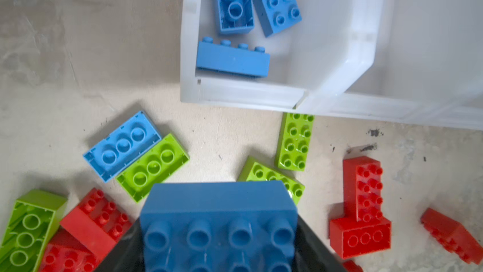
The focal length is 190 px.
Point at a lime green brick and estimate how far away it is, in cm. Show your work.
Location: (38, 210)
Edge pixels: (6, 228), (47, 242)
Apparent span = √((47 − 6)² + (242 − 228)²) = 43 px
Physical span ≈ 3.5 cm
Distance from the camera = focal length × physical span / apparent span = 190 × 3.5 / 43 = 15.5 cm
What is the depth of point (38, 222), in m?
0.166
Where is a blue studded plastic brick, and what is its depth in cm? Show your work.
Location: (216, 228)
Edge pixels: (143, 235), (295, 231)
Apparent span = √((295 − 143)² + (235 − 231)²) = 152 px
Physical span ≈ 5.8 cm
Distance from the camera = focal length × physical span / apparent span = 190 × 5.8 / 152 = 7.2 cm
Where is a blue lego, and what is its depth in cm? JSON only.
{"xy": [224, 58], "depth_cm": 16.2}
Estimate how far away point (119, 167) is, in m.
0.181
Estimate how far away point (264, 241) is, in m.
0.078
